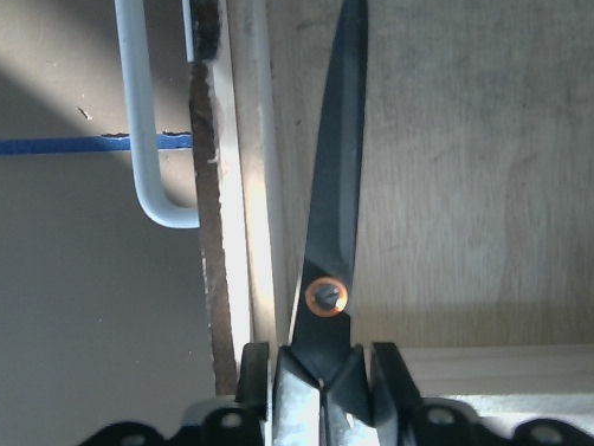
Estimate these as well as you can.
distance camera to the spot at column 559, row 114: 0.24 meters
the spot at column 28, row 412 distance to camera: 0.39 meters
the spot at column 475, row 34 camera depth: 0.24 meters
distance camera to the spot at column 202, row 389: 0.39 meters
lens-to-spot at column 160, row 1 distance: 0.35 meters
